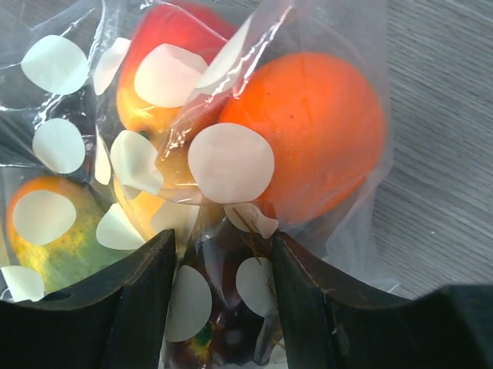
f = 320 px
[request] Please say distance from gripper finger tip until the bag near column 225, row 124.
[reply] 57 millimetres
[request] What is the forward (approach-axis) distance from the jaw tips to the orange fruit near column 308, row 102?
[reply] 19 millimetres
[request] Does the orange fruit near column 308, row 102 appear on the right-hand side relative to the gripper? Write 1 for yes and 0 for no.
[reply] 1
